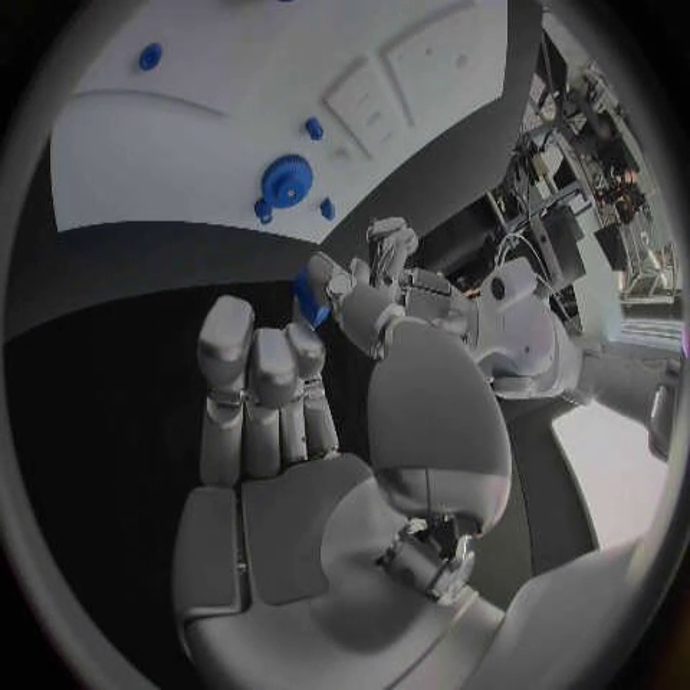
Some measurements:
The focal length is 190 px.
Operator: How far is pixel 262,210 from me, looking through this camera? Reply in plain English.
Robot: Estimated at 0.20 m.
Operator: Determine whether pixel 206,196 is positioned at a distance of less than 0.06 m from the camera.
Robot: Nope.
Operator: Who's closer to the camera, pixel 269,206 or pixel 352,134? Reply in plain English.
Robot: Closer: pixel 352,134
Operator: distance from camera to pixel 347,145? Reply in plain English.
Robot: Around 0.18 m.
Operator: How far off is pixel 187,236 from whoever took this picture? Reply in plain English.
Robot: That's 0.18 m.
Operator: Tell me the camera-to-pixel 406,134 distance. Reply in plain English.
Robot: The camera is 0.19 m from pixel 406,134.
